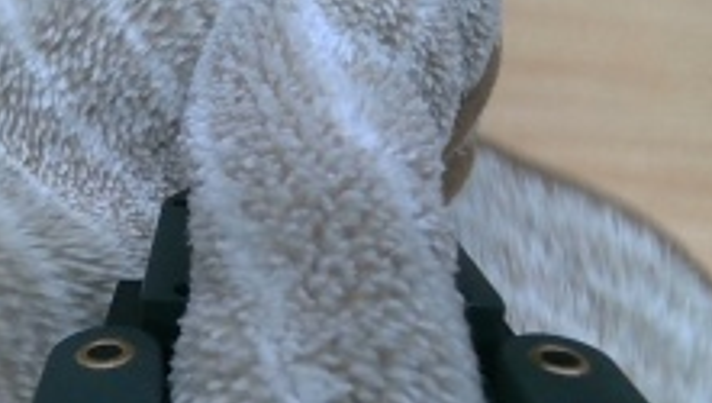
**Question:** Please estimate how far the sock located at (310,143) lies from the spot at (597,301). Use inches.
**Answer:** ~3.3in

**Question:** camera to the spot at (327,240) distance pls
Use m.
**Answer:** ~0.081m

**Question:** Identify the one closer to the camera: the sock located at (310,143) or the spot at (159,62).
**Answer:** the sock located at (310,143)

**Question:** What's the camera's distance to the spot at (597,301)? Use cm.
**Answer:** ~15.0cm

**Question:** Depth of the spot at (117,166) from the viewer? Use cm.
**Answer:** ~11.9cm

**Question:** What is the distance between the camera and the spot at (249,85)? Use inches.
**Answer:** ~3.9in

